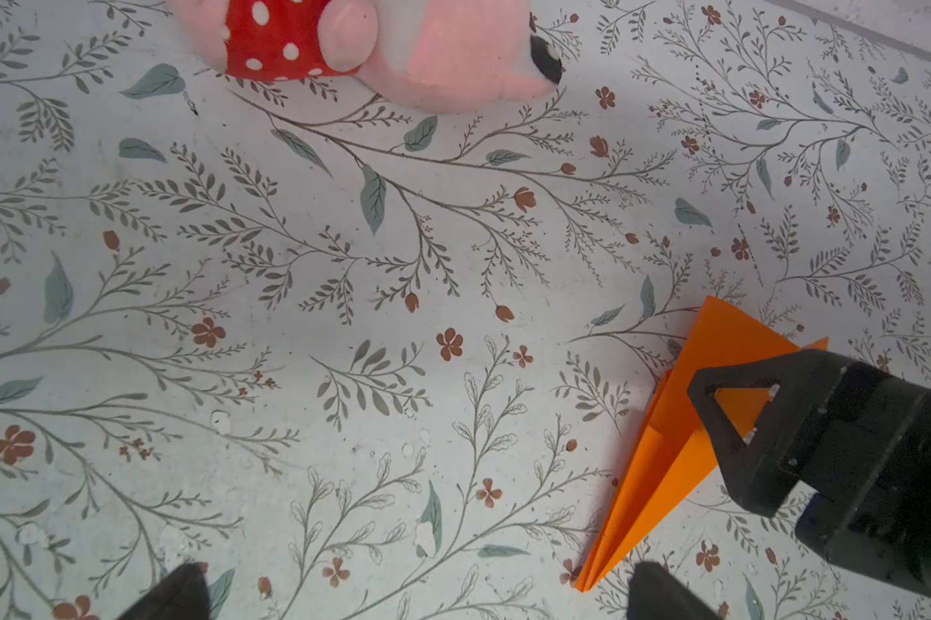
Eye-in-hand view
Input: If I flick the orange paper at pixel (673, 457) sideways toward whichever left-or-right border of the image is closest, does it go left or right?
(A) right
(B) left
Output: (A)
Input: Which half of the photo should I crop off to keep the pink plush toy, left or right?
(A) right
(B) left
Output: (A)
Input: If the pink plush toy switched sides relative to the gripper, would it end up on the camera's left?
(A) no
(B) yes
Output: (A)
Input: Panning which way, right or left, would be sensible if you want the orange paper at pixel (673, 457) centred in the shot?
(A) left
(B) right
Output: (B)
